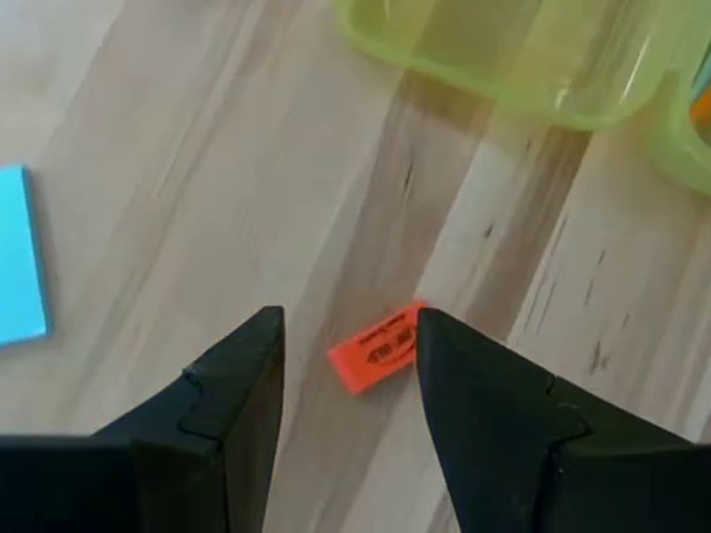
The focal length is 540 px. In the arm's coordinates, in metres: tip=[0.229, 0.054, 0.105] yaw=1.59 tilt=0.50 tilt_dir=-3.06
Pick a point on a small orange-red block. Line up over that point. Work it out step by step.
Small orange-red block: pixel (376, 346)
Going straight down, the gripper lands at: (346, 327)
Gap right in the picture ≈ 0.013 m
Gap up in the picture ≈ -0.007 m
Picture right, in the arm's axes = (cos(yaw), sin(yaw)) = (cos(1.59), sin(1.59)) = (-0.019, 1.000)
Picture up, in the arm's axes = (-sin(yaw), cos(yaw)) = (-1.000, -0.019)
Move = gap right × picture right + gap up × picture up = 0.013 × (-0.019, 1.000) + (-0.007) × (-1.000, -0.019) = (0.007, 0.013) m
Target = tip + move = (0.229, 0.054) + (0.007, 0.013) = (0.236, 0.067) m
Distance to move = √(0.007² + 0.013²) = 0.015 m
Lined up already (within 0.02 m)? 0.015 < 0.02, so yes
